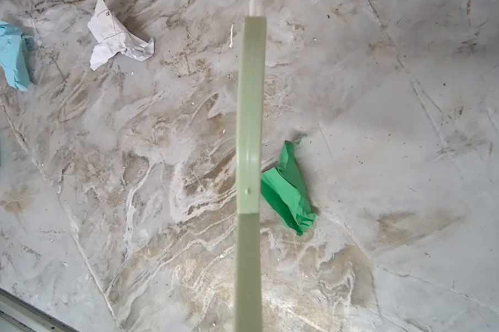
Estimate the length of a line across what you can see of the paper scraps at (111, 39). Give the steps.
Physical size ≈ 4.9 cm
Opposite edges: (90, 64), (124, 26)
Size in pixels = √((124 − 90)² + (64 − 26)²) = 51 px
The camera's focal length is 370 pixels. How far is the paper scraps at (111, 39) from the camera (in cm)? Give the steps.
Depth = focal length × physical size / size in pixels = 370 × 4.9 / 51 = 35.5 cm
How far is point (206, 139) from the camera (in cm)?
33.4
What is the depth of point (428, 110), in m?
0.261
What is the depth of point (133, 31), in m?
0.366
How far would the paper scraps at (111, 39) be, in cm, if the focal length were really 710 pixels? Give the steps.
Depth = focal length × physical size / size in pixels = 710 × 4.9 / 51 = 68.2 cm
